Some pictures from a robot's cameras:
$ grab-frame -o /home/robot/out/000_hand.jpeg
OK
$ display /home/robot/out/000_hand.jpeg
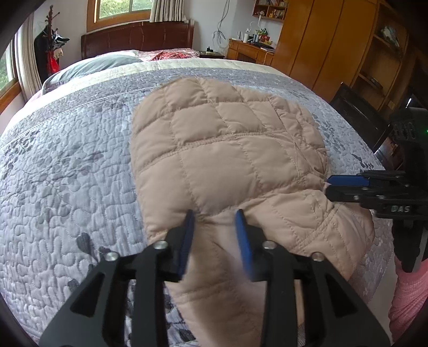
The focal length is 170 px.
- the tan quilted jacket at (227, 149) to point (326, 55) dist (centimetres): 190
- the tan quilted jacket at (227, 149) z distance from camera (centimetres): 15
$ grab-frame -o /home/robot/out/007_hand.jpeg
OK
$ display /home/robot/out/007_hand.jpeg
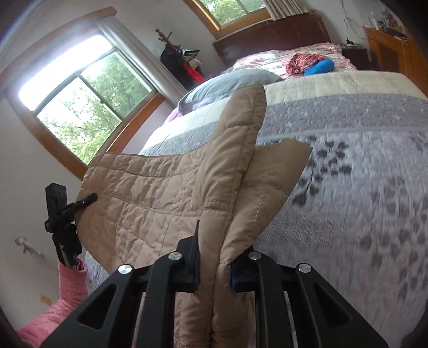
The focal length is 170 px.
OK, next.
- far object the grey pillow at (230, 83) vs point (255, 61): point (255, 61)
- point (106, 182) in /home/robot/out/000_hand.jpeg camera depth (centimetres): 18
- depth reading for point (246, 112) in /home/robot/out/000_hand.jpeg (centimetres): 18
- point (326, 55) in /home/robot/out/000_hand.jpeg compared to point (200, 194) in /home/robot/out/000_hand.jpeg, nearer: point (200, 194) in /home/robot/out/000_hand.jpeg
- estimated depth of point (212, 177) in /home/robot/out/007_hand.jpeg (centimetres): 10
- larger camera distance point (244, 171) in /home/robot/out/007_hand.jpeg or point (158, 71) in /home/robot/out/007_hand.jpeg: point (158, 71) in /home/robot/out/007_hand.jpeg
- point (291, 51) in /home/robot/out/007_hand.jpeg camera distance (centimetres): 150
